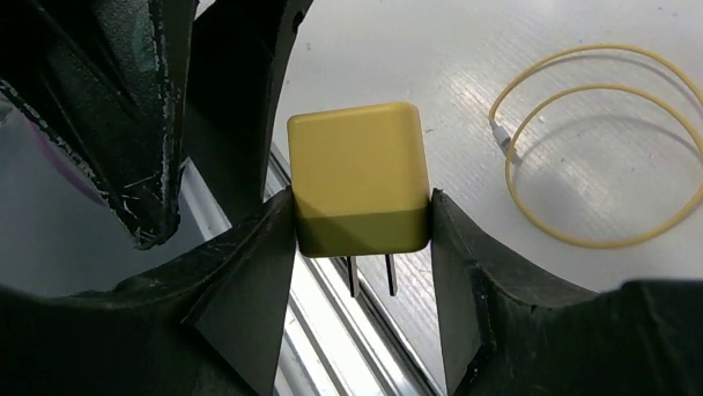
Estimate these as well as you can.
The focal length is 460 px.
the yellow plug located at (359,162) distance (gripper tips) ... 0.021 m.
